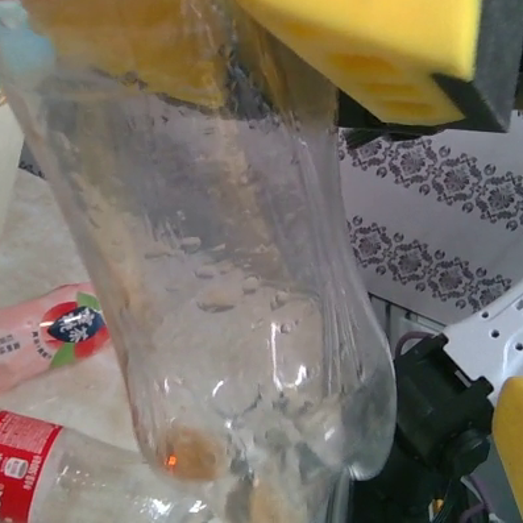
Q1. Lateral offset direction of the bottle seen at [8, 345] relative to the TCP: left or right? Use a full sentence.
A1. To center on the bottle seen at [8, 345], the arm must translate left.

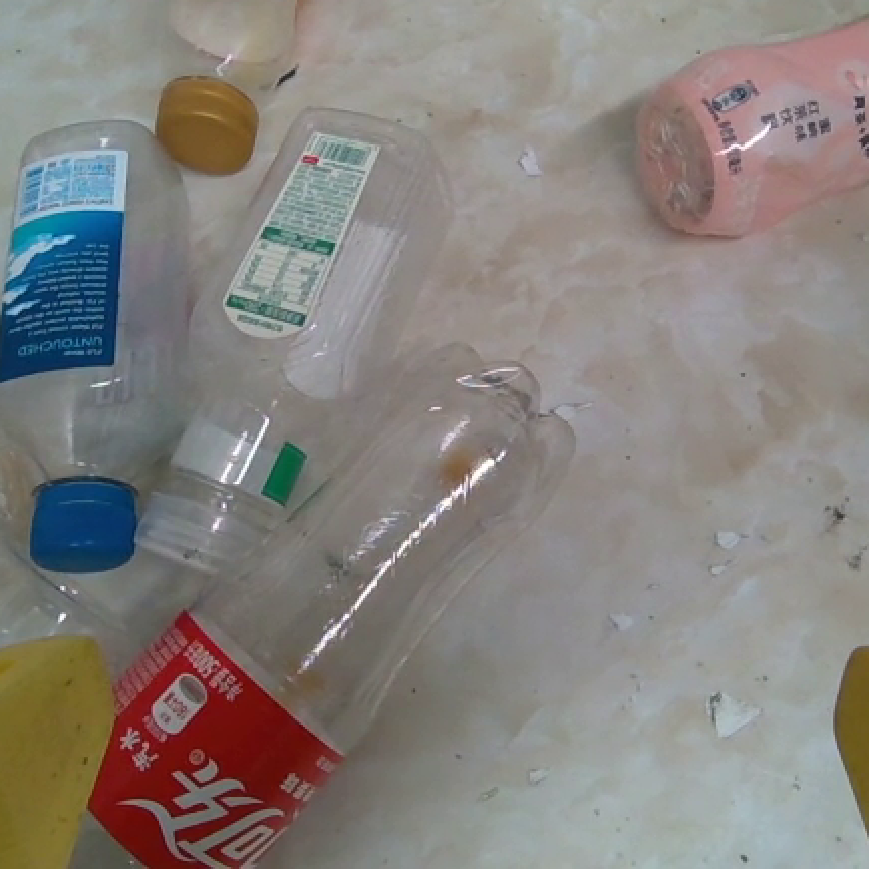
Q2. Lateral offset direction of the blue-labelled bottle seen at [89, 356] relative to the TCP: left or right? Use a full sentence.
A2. To center on the blue-labelled bottle seen at [89, 356], the arm must translate left.

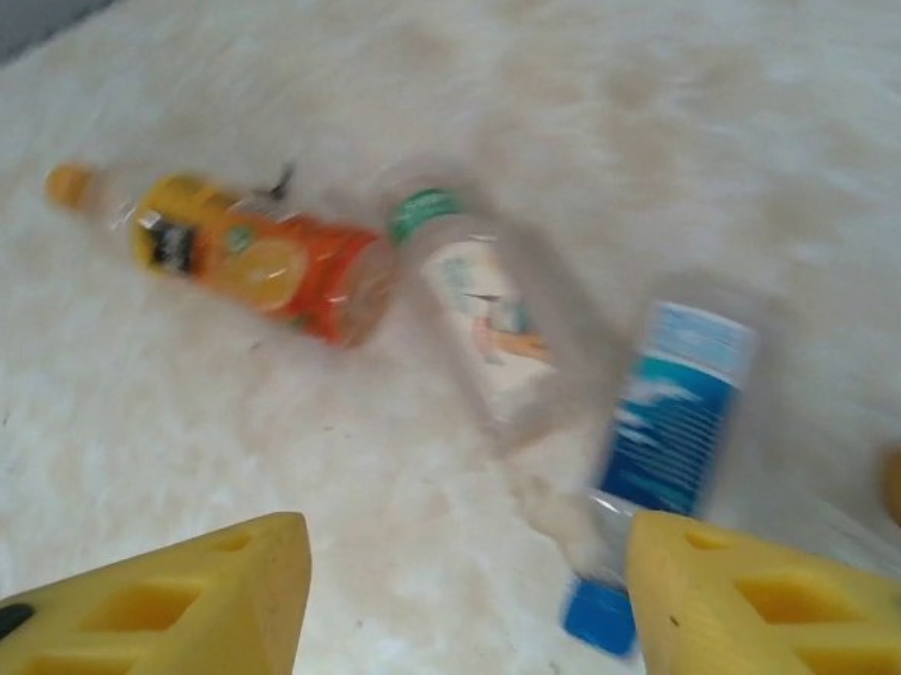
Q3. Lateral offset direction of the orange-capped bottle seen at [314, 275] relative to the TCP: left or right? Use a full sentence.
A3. To center on the orange-capped bottle seen at [314, 275], the arm must translate left.

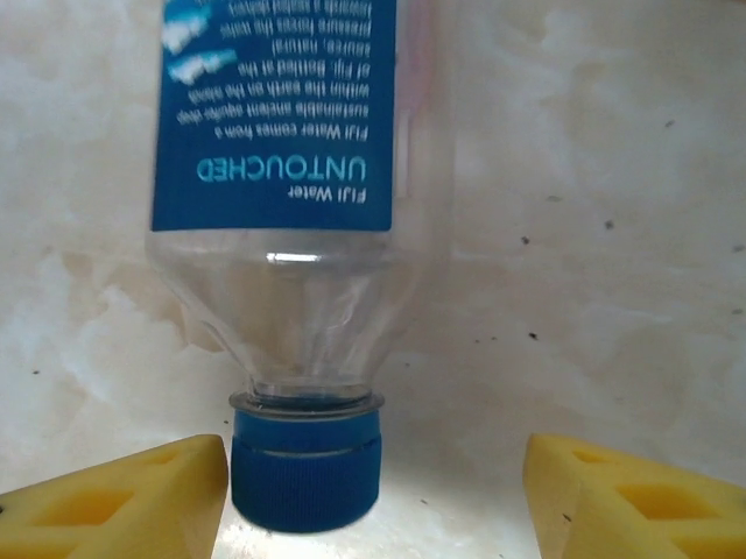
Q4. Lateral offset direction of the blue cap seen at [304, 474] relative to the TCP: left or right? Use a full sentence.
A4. To center on the blue cap seen at [304, 474], the arm must translate left.

